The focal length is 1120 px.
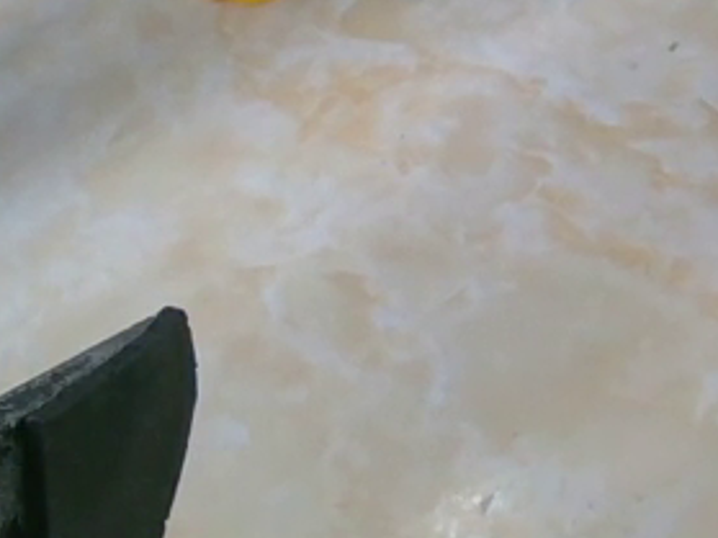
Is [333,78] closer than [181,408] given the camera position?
No

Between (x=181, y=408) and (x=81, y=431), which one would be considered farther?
(x=181, y=408)

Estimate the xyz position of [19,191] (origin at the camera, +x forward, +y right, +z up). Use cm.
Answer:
(43.2, -12.1, 2.9)

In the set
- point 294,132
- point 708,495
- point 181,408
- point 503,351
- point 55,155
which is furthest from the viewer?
point 55,155

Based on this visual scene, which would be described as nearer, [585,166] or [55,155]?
[585,166]

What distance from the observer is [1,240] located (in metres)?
0.421

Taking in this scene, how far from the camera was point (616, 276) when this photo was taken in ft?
1.054

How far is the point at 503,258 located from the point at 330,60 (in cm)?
11.9

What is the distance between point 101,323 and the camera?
382 mm

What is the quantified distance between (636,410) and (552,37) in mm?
149

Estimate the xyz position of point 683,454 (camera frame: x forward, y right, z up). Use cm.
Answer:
(28.4, 8.5, -4.9)

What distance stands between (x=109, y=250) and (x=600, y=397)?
18.3 centimetres

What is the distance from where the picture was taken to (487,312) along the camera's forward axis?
33.1 cm

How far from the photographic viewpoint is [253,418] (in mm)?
340

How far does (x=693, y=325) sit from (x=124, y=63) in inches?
10.16

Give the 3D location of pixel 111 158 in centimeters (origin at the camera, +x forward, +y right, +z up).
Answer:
(42.6, -8.7, 4.1)

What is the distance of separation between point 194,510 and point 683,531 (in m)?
0.137

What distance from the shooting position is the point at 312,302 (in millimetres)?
356

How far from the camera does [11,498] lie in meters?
0.106

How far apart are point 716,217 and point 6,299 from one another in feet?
0.783

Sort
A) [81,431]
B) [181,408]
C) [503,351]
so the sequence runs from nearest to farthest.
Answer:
1. [81,431]
2. [181,408]
3. [503,351]

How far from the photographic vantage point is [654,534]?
0.275 meters

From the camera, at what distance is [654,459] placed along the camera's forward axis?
28.6cm
